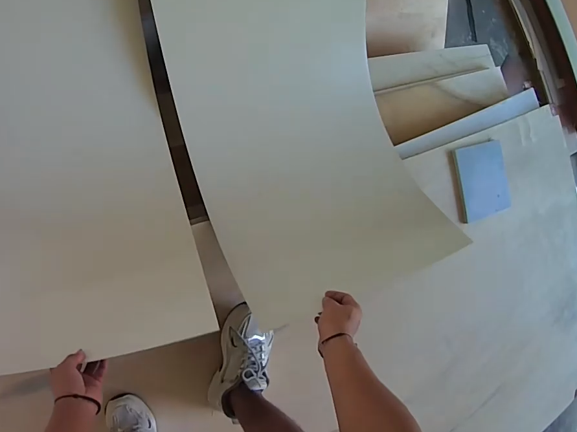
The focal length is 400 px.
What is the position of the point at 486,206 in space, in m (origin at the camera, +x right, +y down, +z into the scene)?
(0.587, -0.007, 1.066)

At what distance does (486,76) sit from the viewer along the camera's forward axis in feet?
4.170

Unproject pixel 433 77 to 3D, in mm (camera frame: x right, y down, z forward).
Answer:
(512, -430, 1230)

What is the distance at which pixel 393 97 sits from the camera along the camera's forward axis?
1121 mm

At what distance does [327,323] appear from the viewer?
617 millimetres

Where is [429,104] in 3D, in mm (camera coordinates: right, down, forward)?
(445, -315, 1140)

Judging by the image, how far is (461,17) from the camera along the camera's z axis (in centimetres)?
167.3

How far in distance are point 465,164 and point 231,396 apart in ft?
2.708

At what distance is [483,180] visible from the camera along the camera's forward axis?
41.99 inches

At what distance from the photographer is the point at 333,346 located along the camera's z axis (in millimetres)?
571

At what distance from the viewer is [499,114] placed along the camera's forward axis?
1133 millimetres

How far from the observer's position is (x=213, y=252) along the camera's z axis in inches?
30.78

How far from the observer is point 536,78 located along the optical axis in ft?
5.739
